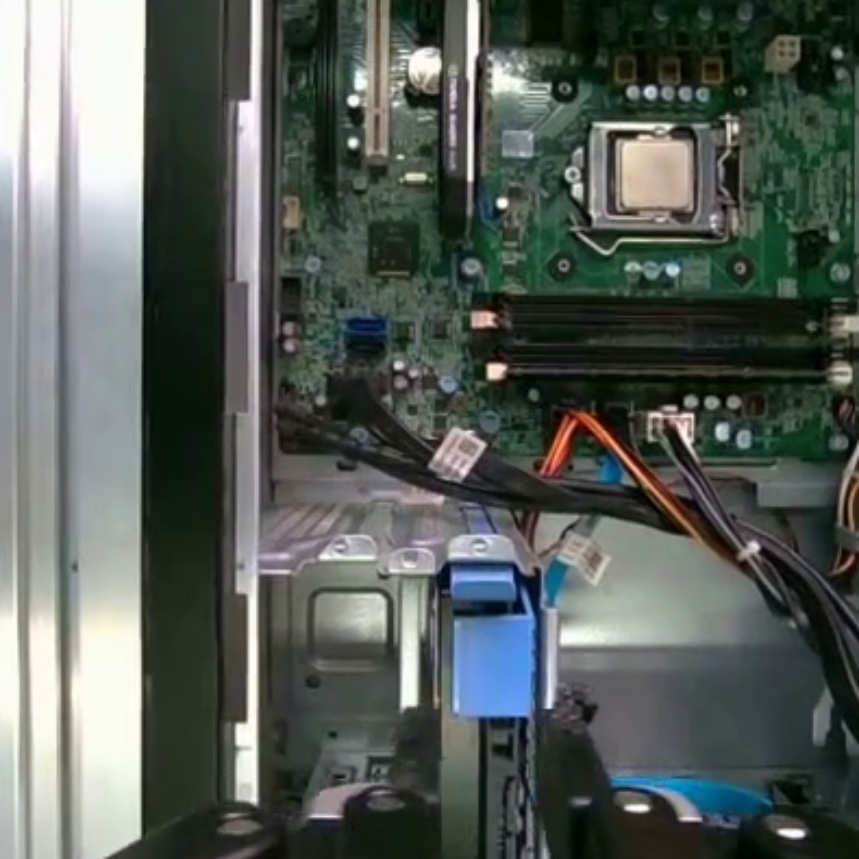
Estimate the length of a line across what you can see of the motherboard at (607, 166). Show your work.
Real span: about 24.4 cm
Endpoints: (278, 161), (854, 171)
Span in pixels = sqrt((854 - 278)^2 + (171 - 161)^2) = 576 px
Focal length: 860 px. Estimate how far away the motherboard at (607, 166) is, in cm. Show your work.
Distance = focal length * real span / span in pixels = 860 * 24.4 / 576 = 36.4 cm
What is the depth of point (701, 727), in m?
0.382
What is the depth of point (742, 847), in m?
0.109
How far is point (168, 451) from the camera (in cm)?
20.3
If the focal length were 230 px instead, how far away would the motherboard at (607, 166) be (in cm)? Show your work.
Distance = focal length * real span / span in pixels = 230 * 24.4 / 576 = 9.7 cm
